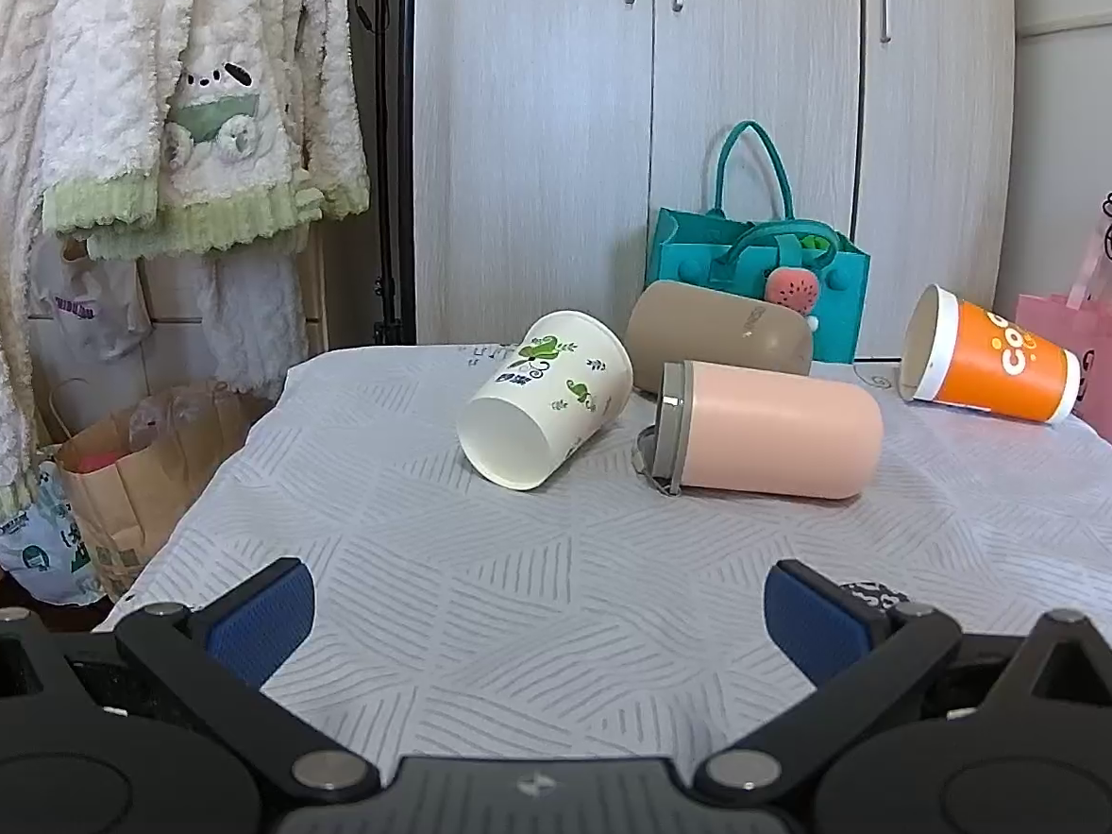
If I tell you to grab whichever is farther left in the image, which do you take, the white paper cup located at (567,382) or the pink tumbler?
the white paper cup
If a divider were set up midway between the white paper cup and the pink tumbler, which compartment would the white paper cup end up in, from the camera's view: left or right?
left
